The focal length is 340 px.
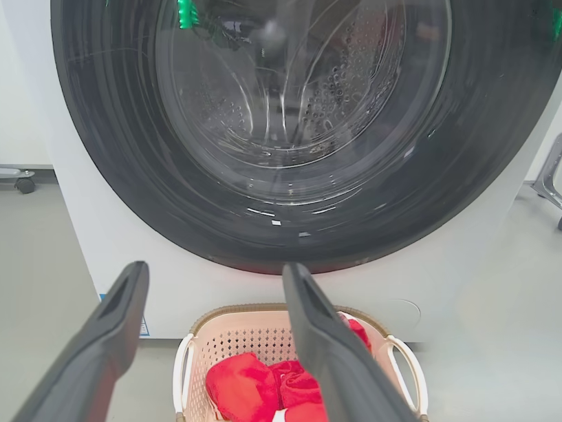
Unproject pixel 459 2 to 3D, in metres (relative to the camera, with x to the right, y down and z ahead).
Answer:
(0.155, -0.183, 0.321)

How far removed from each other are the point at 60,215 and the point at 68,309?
38.6 cm

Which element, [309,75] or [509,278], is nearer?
[309,75]

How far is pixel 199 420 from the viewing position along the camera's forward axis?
1.400ft

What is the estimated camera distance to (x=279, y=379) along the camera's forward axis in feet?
1.540

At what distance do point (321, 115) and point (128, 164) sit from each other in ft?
0.770

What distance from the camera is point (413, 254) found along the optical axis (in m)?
0.494

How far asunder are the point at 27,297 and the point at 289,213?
610 mm

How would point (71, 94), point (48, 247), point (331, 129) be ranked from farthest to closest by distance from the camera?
1. point (48, 247)
2. point (331, 129)
3. point (71, 94)

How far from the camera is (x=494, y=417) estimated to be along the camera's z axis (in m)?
0.539

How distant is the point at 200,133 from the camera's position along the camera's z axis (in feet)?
1.346

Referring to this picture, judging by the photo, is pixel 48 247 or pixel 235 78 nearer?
pixel 235 78

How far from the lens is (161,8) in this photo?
317 mm

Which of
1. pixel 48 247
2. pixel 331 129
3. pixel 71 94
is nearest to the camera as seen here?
pixel 71 94

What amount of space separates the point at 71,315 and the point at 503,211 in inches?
28.54

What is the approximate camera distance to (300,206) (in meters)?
0.423

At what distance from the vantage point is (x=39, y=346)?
541mm

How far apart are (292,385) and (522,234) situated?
2.749ft

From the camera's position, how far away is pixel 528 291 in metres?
0.796

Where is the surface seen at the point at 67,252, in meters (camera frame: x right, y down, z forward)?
(-0.521, 0.105, 0.760)

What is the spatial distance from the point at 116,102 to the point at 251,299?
337 millimetres

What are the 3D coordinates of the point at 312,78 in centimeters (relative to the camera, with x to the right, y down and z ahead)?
(3.6, -15.1, 40.1)

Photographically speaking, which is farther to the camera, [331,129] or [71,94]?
[331,129]
